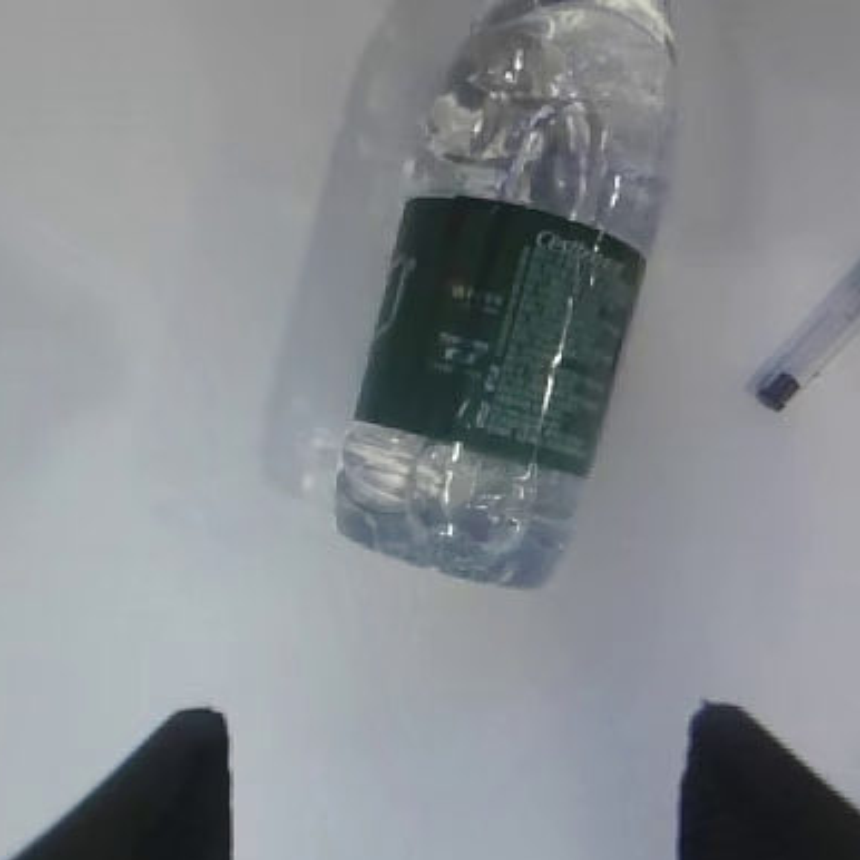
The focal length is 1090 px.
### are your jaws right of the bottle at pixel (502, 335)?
no

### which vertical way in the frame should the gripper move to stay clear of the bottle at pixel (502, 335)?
down

